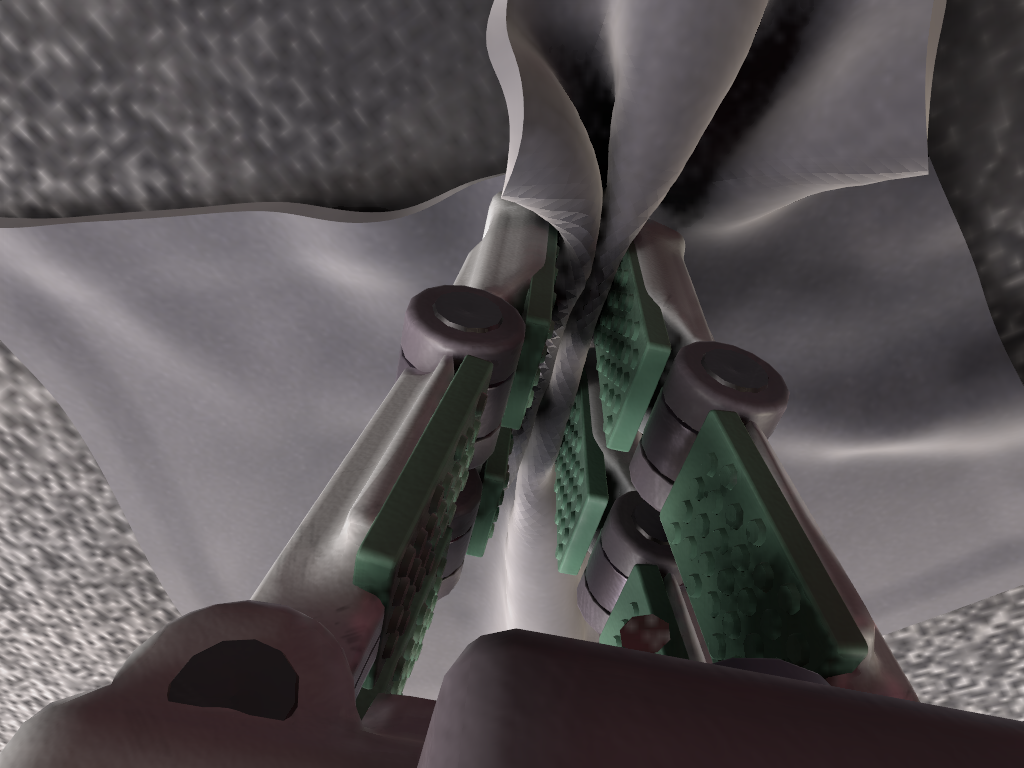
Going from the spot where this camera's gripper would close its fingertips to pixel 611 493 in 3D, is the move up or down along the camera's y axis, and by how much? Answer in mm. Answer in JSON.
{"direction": "down", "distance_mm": 23}

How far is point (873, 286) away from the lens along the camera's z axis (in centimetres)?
15.3

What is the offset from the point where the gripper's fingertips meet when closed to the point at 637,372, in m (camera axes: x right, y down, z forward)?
(0.009, 0.002, -0.034)

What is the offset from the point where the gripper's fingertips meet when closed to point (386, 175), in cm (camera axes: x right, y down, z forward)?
(-3.5, -4.0, 1.4)

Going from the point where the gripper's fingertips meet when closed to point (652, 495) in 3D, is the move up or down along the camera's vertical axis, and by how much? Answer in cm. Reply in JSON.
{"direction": "down", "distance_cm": 2.0}

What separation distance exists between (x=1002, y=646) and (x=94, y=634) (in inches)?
12.04

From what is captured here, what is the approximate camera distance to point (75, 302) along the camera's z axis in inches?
6.60

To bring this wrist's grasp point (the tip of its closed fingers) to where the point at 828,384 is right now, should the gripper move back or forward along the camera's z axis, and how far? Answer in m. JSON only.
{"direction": "forward", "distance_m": 0.030}

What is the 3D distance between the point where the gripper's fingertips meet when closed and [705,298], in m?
0.043

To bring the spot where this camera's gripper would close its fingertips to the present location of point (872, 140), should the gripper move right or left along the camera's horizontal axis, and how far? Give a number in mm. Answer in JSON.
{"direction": "right", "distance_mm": 47}

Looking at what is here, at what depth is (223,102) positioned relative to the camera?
5.62 inches

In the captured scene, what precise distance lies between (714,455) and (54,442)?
191 millimetres

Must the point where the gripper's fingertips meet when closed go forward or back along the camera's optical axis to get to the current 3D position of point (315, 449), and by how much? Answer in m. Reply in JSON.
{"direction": "forward", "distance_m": 0.055}

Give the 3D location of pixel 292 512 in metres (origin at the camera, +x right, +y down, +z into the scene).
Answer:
(-0.063, 0.037, 0.206)

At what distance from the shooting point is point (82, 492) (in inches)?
8.35

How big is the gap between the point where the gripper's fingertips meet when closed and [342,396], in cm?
6.6

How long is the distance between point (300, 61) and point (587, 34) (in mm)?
56

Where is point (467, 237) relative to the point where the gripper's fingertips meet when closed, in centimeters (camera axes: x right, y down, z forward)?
(-1.8, -2.7, 1.3)

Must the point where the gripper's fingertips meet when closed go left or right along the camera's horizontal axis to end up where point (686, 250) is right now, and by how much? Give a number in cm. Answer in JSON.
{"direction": "right", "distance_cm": 2.8}

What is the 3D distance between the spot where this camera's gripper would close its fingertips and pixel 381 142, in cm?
5.8
